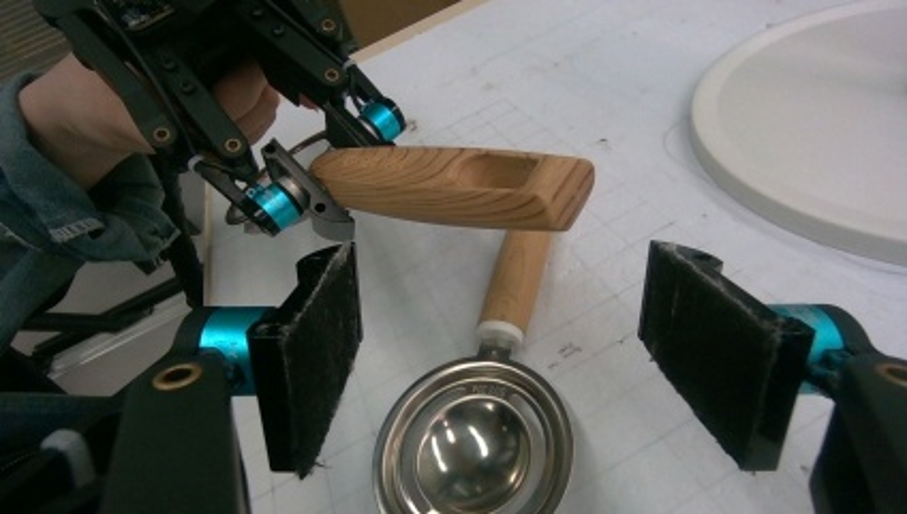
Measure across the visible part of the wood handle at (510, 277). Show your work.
Actual size ≈ 2.0 cm
Opposite edges: (494, 272), (537, 285)
Size in the image = sqrt((537 - 494)^2 + (285 - 272)^2) = 45 px
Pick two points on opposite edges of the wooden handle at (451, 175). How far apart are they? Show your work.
Actual size ≈ 1.9 cm
Opposite edges: (448, 224), (454, 147)
Size in the image = sqrt((454 - 448)^2 + (224 - 147)^2) = 77 px
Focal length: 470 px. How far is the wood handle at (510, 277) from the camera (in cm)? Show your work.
Depth = focal length * actual size / size in the image = 470 * 2.0 / 45 = 20.9 cm
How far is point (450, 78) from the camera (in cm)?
40.4
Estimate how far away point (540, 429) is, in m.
0.16
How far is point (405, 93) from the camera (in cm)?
40.9
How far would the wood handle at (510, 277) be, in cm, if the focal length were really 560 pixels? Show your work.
Depth = focal length * actual size / size in the image = 560 * 2.0 / 45 = 24.9 cm
